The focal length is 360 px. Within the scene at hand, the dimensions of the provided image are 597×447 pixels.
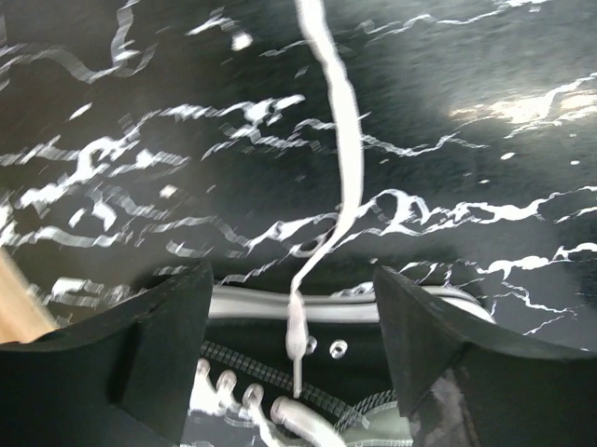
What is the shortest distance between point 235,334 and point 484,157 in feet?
0.517

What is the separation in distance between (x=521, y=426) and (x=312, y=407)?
0.434 feet

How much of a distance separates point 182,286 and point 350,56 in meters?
0.118

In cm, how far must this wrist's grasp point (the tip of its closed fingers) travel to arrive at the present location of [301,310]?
5.8

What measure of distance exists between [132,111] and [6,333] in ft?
0.607

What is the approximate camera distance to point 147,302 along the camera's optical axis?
0.314 ft

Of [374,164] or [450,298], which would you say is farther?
[450,298]

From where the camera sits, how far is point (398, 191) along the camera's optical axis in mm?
185

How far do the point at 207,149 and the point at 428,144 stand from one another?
0.360ft

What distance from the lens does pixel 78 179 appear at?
0.208 meters

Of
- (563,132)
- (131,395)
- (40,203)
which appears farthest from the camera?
(40,203)

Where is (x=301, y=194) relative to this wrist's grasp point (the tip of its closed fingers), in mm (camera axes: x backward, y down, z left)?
(-44, -37, -3)

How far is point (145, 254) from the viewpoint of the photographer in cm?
23.0

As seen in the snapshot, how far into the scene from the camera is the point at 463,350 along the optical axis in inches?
2.72

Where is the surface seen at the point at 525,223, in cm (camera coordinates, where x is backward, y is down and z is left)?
(-18.4, -0.2, -11.5)

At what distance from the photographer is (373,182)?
18.5 cm

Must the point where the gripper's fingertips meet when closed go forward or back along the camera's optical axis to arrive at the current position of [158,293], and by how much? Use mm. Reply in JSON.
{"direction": "back", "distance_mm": 47}

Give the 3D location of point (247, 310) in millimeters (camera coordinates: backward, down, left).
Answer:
(-212, 49, 31)

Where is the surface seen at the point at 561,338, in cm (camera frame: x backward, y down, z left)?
(-21.7, 6.8, -15.8)

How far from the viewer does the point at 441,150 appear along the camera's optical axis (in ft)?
0.562

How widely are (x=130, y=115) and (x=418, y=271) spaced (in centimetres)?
17.7

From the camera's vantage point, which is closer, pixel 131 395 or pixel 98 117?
pixel 131 395

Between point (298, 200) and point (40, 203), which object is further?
point (40, 203)

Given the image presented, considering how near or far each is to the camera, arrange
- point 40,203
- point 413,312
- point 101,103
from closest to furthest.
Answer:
point 413,312 → point 101,103 → point 40,203

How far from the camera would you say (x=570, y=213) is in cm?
17.8

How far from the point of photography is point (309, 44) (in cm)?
15.7

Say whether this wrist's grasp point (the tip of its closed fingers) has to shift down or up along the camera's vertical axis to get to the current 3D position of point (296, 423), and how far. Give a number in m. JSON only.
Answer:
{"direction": "down", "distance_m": 0.072}
